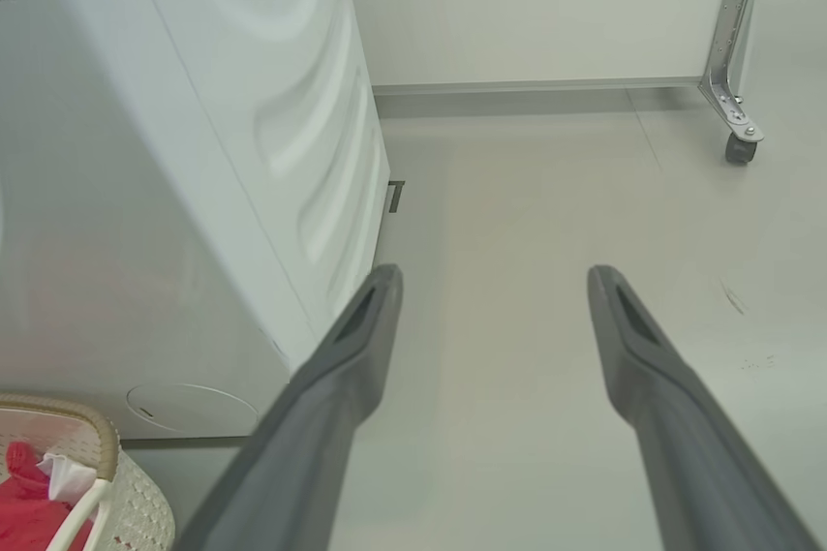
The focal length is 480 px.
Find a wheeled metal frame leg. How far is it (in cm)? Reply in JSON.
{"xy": [744, 133], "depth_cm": 77.8}
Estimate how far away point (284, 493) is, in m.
0.06
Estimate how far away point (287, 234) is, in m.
0.39
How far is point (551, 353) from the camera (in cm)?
57.3
